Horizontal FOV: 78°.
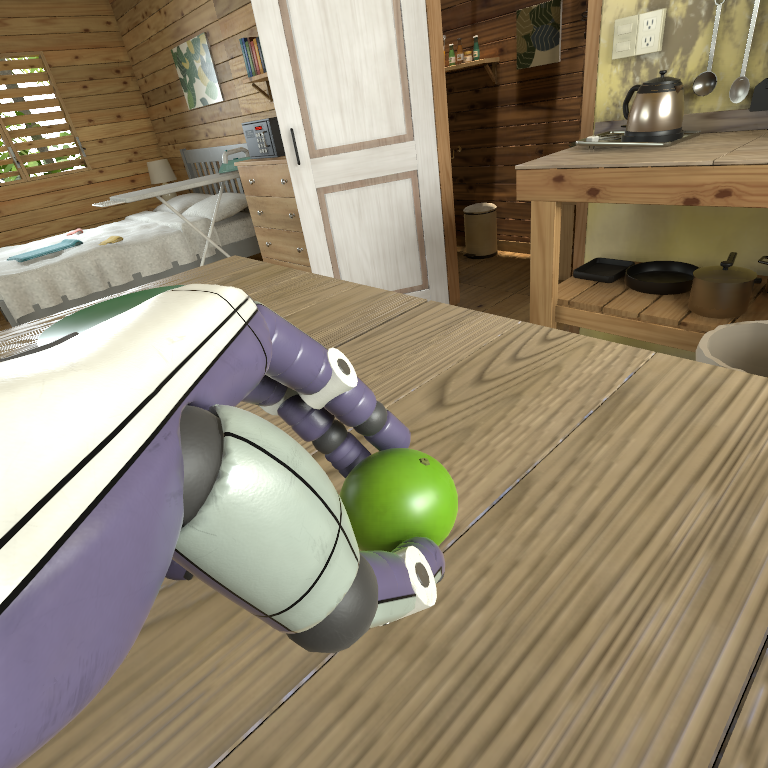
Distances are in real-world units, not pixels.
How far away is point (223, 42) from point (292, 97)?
6.123 feet

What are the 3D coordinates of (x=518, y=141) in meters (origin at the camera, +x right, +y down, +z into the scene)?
(0.942, -1.698, 3.328)

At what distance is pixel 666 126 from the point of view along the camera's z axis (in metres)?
1.540

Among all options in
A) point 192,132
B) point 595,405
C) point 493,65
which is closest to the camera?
point 595,405

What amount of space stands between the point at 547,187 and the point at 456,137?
243.4 centimetres

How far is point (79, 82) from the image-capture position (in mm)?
4575

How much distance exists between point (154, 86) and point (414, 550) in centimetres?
583.2

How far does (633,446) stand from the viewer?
0.357 metres

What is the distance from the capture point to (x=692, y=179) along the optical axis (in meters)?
1.283

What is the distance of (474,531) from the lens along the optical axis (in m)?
0.310

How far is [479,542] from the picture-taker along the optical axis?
11.88 inches

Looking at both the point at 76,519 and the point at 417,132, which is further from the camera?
the point at 417,132

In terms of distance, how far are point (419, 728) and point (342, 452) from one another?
0.140 meters

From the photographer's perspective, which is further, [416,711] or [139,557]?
[416,711]

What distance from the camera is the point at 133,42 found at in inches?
179.38

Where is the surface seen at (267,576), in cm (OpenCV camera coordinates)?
(-2.1, 3.4, 8.4)

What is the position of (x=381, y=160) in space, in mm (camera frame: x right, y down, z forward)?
(-13, -1154, 2455)

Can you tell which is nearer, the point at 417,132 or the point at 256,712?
the point at 256,712

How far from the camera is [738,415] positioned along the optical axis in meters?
0.370

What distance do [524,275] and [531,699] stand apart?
3.295 meters

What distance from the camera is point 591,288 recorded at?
6.018 ft

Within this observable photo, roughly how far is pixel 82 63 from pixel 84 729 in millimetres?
6047

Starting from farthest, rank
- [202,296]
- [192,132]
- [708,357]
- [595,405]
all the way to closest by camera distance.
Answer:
1. [192,132]
2. [708,357]
3. [595,405]
4. [202,296]
